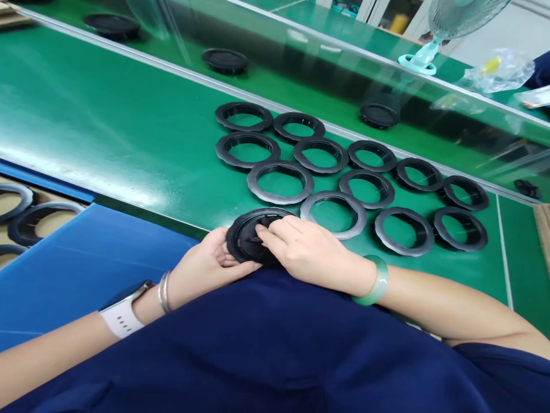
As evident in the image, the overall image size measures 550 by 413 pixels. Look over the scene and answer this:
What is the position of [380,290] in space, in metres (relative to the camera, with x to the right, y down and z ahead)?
(0.122, 0.130, 0.191)

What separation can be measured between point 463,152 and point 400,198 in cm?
169.0

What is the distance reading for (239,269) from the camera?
0.802 ft

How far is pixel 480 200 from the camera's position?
35.0 cm

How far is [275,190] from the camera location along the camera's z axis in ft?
1.131

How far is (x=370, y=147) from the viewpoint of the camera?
0.391 metres

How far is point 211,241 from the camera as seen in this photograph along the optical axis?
0.242 metres

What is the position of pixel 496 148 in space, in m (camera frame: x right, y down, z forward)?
(1.857, -0.649, 1.225)

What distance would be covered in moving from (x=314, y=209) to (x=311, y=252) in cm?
14.5

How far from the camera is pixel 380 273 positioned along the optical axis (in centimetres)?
19.7

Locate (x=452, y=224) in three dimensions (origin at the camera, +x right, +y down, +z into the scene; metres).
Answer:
(0.388, 0.052, 0.334)

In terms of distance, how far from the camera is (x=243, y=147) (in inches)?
14.96

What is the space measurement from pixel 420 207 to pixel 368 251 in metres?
0.195

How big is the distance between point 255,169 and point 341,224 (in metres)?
0.209

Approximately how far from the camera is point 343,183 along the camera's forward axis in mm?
335

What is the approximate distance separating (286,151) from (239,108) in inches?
6.48

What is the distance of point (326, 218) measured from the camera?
32.0 cm
